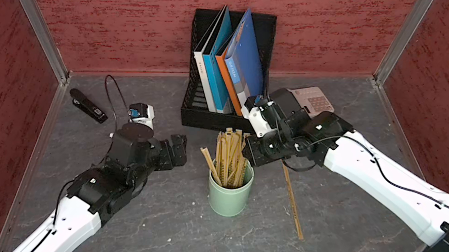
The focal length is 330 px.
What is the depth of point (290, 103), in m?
0.60
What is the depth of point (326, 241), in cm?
86.2
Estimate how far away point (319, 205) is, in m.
0.92
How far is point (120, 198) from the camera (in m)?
0.55
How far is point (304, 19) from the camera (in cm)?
107.1
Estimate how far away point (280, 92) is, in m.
0.60
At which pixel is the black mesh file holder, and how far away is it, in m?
(195, 108), 1.154 m
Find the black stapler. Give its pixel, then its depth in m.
(78, 97), 1.112 m
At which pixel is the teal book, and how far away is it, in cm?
(224, 33), 92.5 cm
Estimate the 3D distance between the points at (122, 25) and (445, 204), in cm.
97.0
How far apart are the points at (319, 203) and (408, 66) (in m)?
0.57
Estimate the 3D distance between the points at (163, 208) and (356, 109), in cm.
72.0
